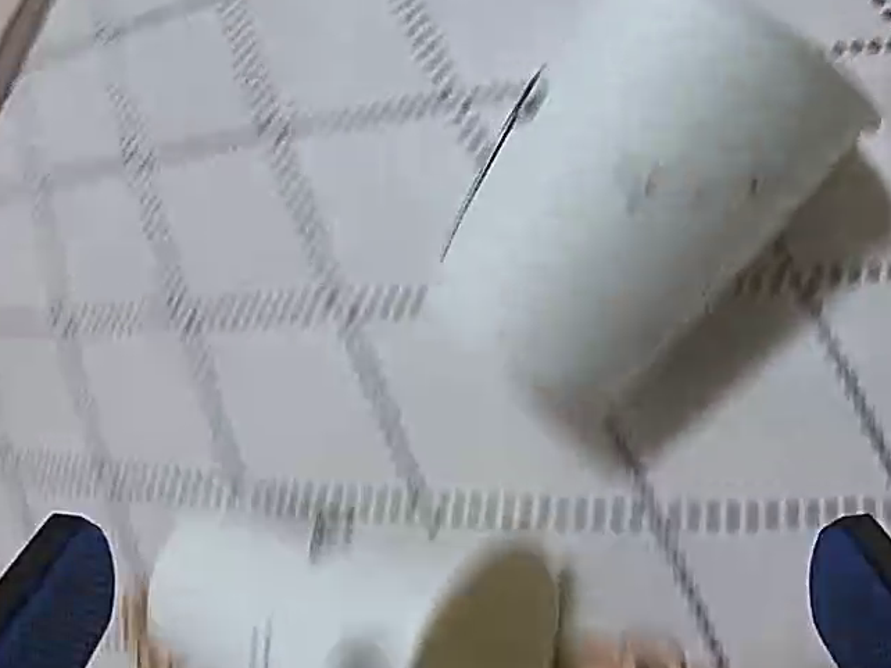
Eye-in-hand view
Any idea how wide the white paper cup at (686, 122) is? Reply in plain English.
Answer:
Just about 55 millimeters.
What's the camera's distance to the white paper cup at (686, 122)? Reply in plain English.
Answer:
148 millimeters or so.
